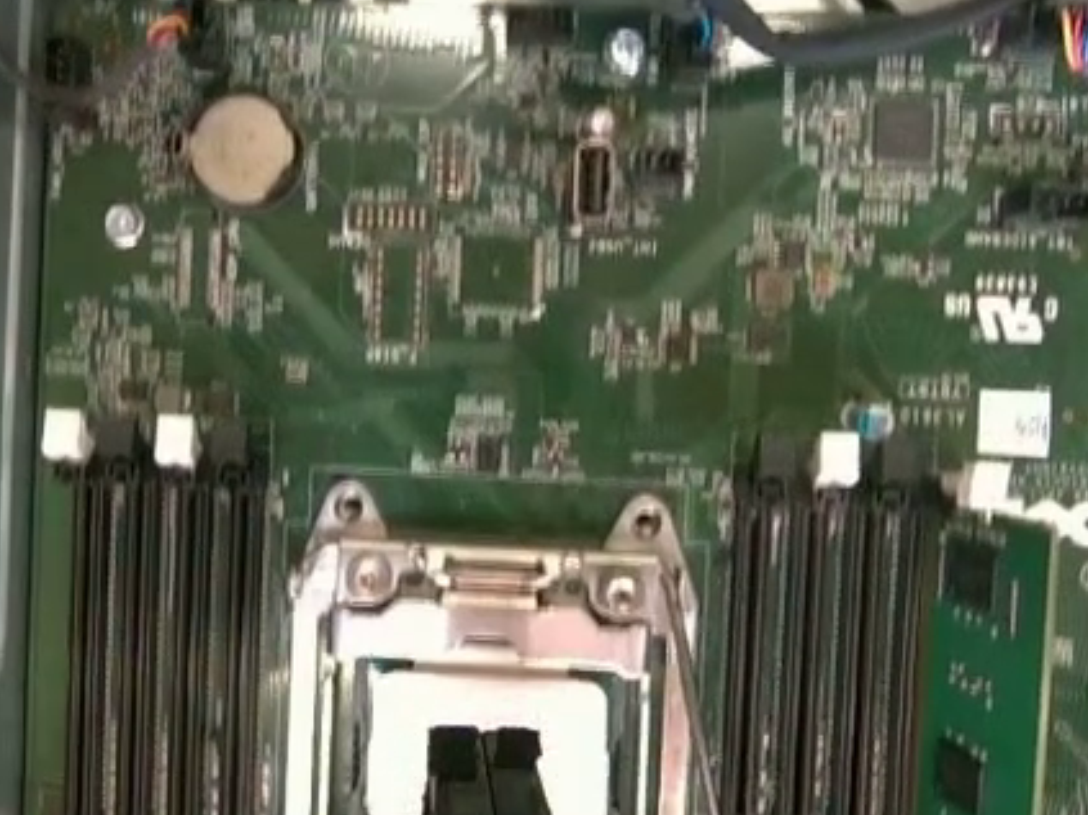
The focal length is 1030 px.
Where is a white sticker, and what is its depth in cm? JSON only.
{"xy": [1014, 417], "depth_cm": 18.6}
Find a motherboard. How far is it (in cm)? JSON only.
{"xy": [551, 320], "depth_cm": 19.2}
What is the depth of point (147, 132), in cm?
19.7
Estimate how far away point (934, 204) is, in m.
0.187
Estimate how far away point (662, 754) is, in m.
0.189
